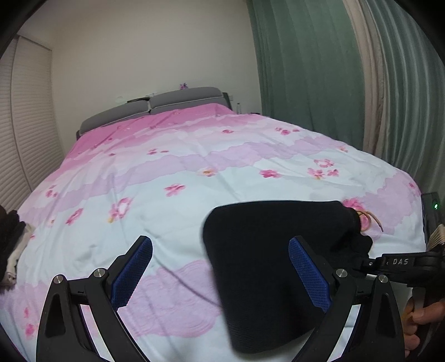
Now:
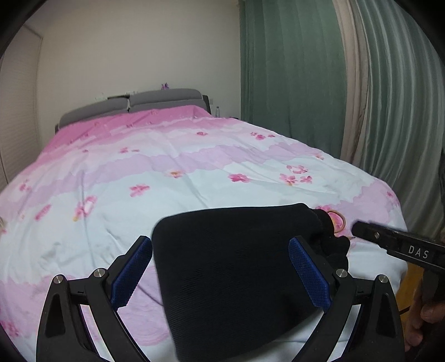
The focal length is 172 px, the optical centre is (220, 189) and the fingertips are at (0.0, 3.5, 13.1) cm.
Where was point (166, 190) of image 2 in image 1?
[202, 189]
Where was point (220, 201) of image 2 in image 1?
[255, 197]
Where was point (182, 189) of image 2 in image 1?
[217, 187]
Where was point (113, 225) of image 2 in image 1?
[152, 225]
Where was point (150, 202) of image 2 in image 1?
[188, 200]
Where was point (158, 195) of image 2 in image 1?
[194, 194]
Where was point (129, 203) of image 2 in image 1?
[165, 202]
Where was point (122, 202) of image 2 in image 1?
[158, 202]
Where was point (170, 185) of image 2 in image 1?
[205, 184]
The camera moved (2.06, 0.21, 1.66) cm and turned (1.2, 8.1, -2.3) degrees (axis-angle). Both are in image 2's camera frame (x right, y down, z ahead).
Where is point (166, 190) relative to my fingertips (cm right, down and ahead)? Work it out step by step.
Same point in image 1: (202, 189)
Lens distortion: too large to triangulate
Depth ≈ 35.1 cm
Right of the camera ≈ -11.3 cm
Down from the camera ≈ 0.4 cm
From the fingertips = (right, down, depth) - fingertips = (-11.3, 0.4, 35.1) - (0.0, 3.5, 13.1) = (-11.3, -3.1, 22.0) cm
Between the fingers? no
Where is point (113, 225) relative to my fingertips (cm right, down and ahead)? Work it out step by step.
Same point in image 1: (152, 225)
Lens distortion: too large to triangulate
Depth ≈ 27.2 cm
Right of the camera ≈ -20.0 cm
Down from the camera ≈ 6.9 cm
From the fingertips = (right, down, depth) - fingertips = (-20.0, 6.9, 27.2) - (0.0, 3.5, 13.1) = (-20.0, 3.4, 14.1) cm
Between the fingers? no
